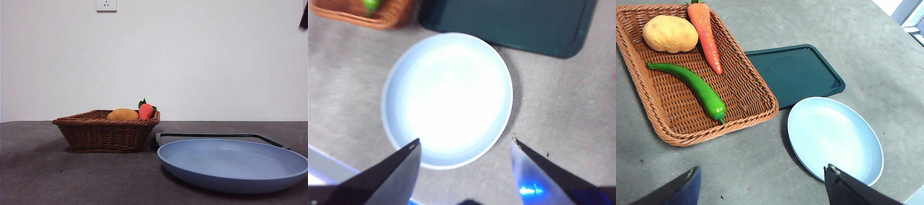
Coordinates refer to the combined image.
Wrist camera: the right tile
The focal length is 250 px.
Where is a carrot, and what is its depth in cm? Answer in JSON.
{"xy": [705, 31], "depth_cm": 46.3}
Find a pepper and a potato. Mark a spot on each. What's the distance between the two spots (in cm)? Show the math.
Pepper: at (693, 86), depth ≈ 41.1 cm
Potato: at (670, 34), depth ≈ 42.5 cm
Difference across the image ≈ 9.9 cm
Depth difference = 42.5 − 41.1 = 1.4 cm
Distance = √(difference across the image² + depth difference²) = √(9.9² + 1.4²) = 10.0 cm
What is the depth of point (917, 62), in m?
0.82
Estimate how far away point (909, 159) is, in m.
0.54
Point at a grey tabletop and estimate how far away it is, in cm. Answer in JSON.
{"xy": [748, 189], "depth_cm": 37.6}
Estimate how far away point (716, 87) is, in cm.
45.4
